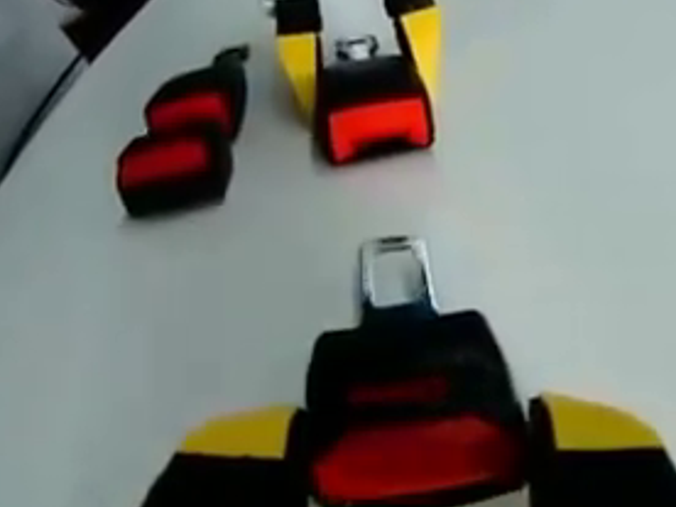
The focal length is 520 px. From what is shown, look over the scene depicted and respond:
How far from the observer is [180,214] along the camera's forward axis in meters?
0.234

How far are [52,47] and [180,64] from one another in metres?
0.174

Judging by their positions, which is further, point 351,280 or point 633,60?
point 633,60

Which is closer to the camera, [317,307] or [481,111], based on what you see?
[317,307]

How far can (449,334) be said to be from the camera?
0.121 meters

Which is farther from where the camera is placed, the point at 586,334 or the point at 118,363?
the point at 118,363

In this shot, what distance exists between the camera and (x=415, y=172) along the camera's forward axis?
0.732ft

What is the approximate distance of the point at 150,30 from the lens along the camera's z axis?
1.691 feet

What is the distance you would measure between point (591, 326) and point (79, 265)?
8.33 inches

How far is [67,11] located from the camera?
1195mm

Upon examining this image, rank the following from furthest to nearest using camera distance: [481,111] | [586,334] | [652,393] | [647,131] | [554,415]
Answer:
[481,111]
[647,131]
[586,334]
[652,393]
[554,415]

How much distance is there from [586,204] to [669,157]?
0.056 m

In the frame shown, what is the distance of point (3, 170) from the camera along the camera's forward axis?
0.335 m

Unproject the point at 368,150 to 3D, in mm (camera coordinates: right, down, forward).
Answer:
(14, -46, 229)

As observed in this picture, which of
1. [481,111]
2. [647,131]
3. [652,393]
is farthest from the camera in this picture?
[481,111]

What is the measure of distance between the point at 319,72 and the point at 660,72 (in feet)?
0.662

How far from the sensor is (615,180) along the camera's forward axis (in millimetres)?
192

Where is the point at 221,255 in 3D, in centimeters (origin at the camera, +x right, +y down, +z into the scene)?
(-4.7, 0.2, 20.6)

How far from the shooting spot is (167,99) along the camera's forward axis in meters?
0.257

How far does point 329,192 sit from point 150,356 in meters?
0.103

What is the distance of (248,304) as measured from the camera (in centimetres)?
18.4

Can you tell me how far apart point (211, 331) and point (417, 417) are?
0.095 metres

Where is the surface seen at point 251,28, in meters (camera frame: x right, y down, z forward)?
(-0.083, -0.201, 0.435)
